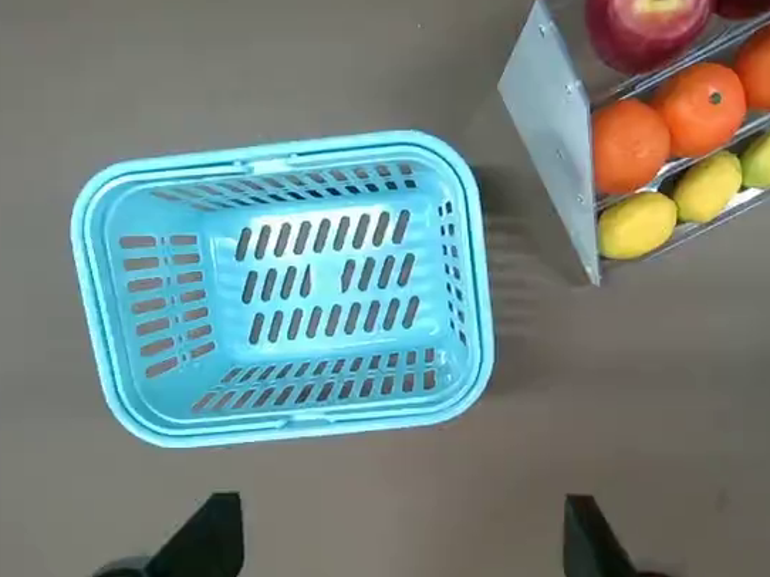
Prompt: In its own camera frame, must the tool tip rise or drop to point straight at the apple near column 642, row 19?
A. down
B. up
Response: B. up

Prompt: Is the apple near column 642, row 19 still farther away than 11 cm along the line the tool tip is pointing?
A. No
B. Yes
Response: B. Yes

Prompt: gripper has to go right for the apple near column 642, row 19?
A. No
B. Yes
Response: B. Yes

